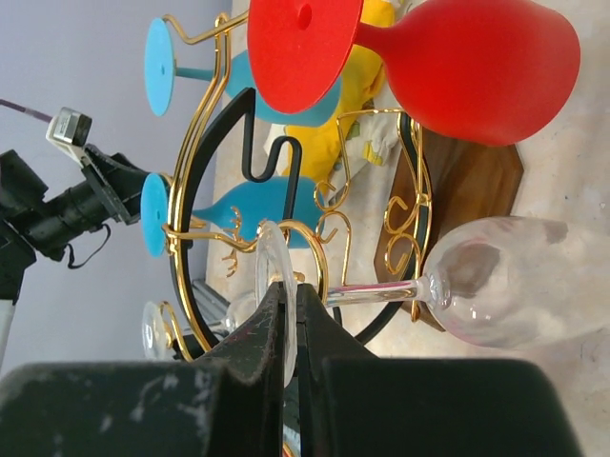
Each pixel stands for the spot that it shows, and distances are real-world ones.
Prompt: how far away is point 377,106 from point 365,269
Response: Approximately 8.1 inches.

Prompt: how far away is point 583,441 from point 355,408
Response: Approximately 15.3 inches.

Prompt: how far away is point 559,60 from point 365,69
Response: Approximately 9.4 inches.

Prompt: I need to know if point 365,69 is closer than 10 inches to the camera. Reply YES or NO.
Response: NO

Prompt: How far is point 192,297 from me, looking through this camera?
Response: Close to 9.8 inches.

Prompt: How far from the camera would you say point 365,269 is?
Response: The depth is 19.5 inches.

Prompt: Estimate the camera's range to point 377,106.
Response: Roughly 17.1 inches.

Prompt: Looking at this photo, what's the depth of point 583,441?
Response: It's 12.0 inches away.

